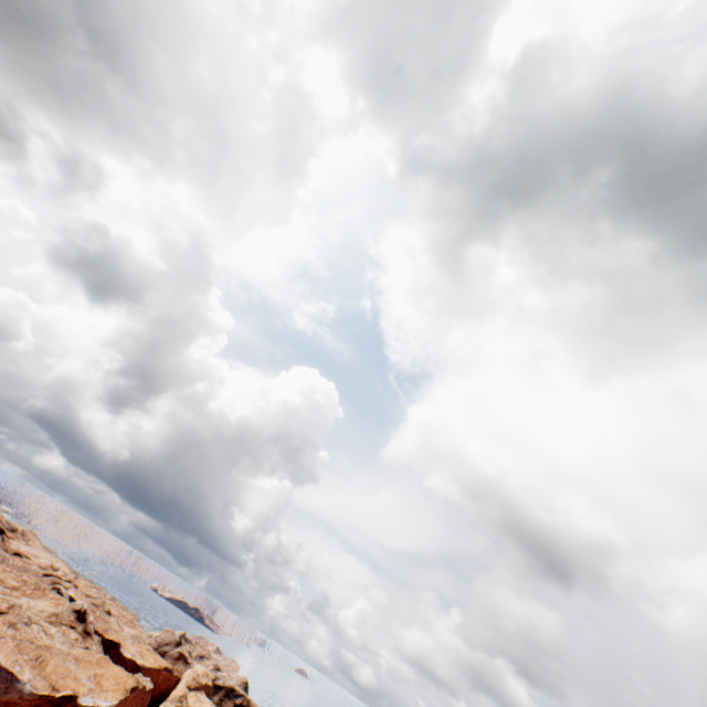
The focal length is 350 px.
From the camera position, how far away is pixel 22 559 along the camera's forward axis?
64.3m

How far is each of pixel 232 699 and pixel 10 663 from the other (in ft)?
204

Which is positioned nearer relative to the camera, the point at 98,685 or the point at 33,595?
the point at 98,685

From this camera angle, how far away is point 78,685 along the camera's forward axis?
35656mm

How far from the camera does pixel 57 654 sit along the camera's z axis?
38.2 meters

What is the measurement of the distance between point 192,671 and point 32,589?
114 ft

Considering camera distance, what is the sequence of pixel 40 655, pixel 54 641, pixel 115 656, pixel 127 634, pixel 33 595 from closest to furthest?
pixel 40 655 → pixel 54 641 → pixel 33 595 → pixel 115 656 → pixel 127 634

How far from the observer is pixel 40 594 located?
5203cm

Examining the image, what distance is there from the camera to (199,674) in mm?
68375

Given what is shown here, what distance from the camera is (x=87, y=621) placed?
5153 centimetres

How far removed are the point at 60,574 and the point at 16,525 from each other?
16.3 m

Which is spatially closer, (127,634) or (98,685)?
(98,685)

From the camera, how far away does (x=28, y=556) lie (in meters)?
68.8

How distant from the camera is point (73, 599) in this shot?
189 ft

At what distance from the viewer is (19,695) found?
2911cm

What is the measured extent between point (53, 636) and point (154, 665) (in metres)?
30.3

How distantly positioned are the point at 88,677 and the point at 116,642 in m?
27.7

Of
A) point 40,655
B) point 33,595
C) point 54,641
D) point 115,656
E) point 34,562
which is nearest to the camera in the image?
point 40,655

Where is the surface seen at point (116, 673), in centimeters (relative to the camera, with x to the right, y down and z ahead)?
(-2706, 3653, 4038)

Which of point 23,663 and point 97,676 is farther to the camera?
point 97,676

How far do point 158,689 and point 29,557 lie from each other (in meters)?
35.5

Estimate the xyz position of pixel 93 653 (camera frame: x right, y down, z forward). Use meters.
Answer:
(-30.36, 35.00, 41.25)

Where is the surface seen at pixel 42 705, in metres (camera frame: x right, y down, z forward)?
(-27.01, 30.56, 30.70)
